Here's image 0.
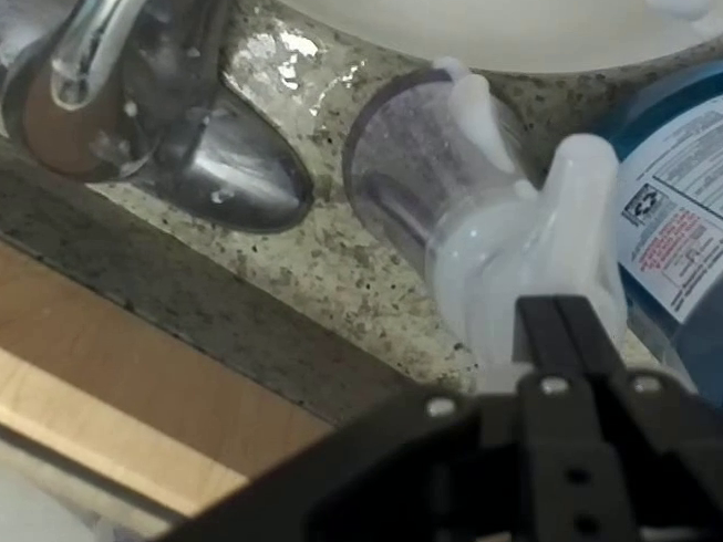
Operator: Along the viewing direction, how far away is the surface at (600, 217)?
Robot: 18cm
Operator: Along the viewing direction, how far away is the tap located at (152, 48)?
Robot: 24cm
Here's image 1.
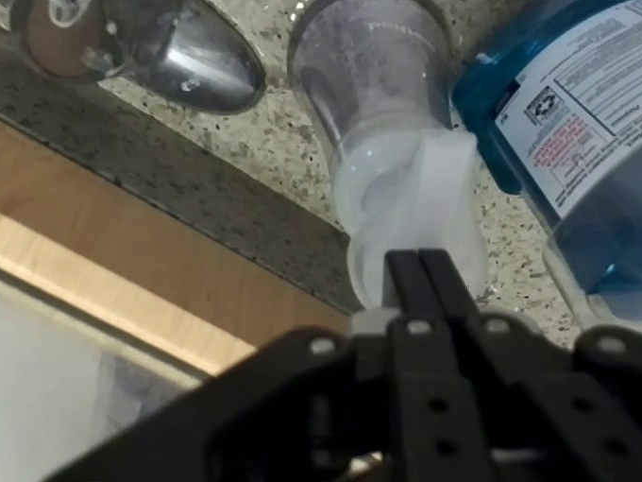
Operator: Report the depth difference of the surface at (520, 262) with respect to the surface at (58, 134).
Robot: 12cm
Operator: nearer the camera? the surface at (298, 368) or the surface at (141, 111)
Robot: the surface at (298, 368)
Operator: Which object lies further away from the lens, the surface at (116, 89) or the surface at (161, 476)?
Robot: the surface at (116, 89)
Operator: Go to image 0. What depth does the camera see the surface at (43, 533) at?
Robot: 40cm
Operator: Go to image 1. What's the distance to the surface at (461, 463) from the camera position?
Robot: 9cm
